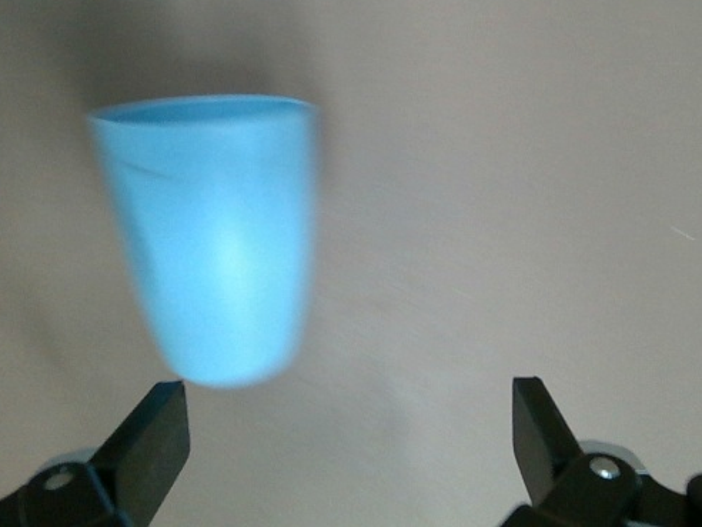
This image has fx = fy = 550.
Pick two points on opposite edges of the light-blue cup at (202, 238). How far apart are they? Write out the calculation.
True size ≈ 12.0 cm
Edges: (202, 97), (202, 383)
Apparent size = 383 − 97 = 286 px
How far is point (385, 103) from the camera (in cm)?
27.5
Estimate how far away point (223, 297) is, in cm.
21.1
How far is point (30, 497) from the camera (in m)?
0.10
